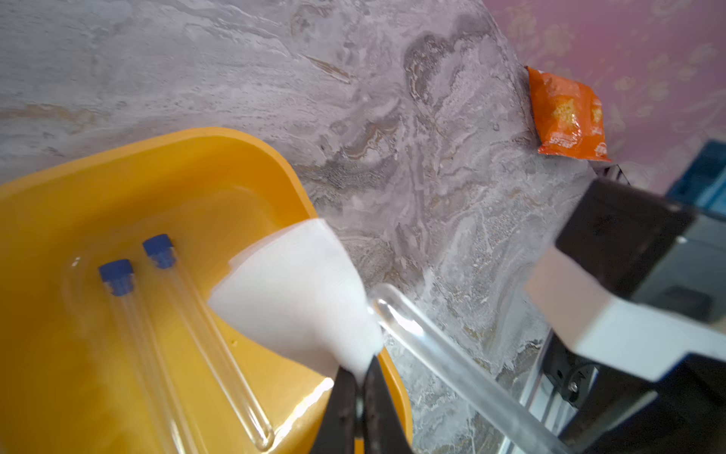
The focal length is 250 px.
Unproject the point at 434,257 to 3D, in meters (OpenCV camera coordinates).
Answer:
(0.082, 0.036, 0.281)

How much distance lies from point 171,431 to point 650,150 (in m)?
0.73

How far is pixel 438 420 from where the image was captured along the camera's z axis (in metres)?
0.25

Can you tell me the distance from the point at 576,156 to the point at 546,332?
0.790 feet

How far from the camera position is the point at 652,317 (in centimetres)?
6.6

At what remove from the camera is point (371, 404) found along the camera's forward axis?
0.07m

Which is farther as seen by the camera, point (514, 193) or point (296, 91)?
point (514, 193)

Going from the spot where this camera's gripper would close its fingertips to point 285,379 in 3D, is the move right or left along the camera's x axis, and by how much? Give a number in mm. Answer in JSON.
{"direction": "left", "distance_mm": 58}

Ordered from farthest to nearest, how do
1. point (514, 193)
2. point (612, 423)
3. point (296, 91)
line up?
1. point (514, 193)
2. point (296, 91)
3. point (612, 423)

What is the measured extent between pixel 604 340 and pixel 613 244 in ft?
0.08

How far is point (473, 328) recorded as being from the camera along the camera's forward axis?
283mm

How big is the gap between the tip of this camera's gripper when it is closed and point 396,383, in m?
0.09

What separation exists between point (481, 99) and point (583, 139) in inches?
6.28

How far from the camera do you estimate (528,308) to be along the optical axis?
321 millimetres

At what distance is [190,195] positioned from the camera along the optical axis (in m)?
0.20

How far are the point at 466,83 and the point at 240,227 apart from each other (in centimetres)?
34.3

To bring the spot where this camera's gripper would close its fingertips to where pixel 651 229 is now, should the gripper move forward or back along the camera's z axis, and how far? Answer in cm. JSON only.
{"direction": "back", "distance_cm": 3.3}

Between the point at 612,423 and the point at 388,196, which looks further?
the point at 388,196

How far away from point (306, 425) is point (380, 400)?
16.9 cm

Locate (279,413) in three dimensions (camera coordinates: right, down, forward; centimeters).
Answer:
(-6.1, 13.5, 19.3)

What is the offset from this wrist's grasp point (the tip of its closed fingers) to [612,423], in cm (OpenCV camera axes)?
(12.0, 3.8, 2.5)

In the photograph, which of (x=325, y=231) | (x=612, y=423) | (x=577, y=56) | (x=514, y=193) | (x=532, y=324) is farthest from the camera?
(x=577, y=56)

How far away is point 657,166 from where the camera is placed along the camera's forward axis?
17.58 inches

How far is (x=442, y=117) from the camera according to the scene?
325 mm

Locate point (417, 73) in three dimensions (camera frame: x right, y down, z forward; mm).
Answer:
(73, -177, 322)

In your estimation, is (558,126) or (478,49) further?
(478,49)

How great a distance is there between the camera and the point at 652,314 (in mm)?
65
